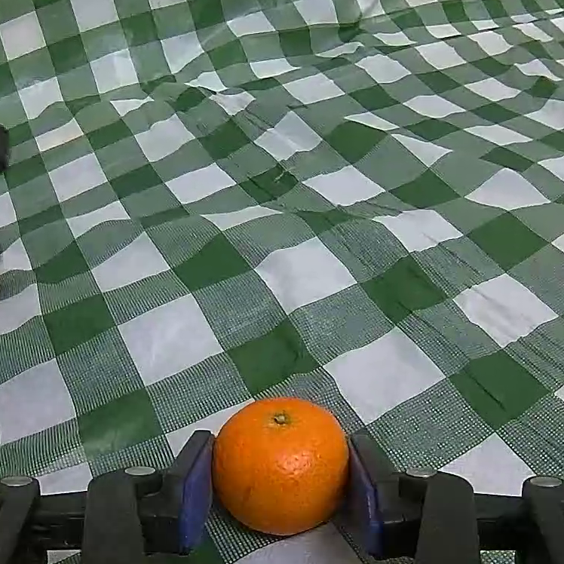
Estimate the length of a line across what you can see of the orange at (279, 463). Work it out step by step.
True span ≈ 3.3 cm
Opposite edges: (273, 534), (286, 397)
Apparent span = √((286 - 273)² + (534 - 397)²) = 138 px
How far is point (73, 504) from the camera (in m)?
0.09
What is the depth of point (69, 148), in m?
0.35
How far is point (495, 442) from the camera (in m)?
0.16
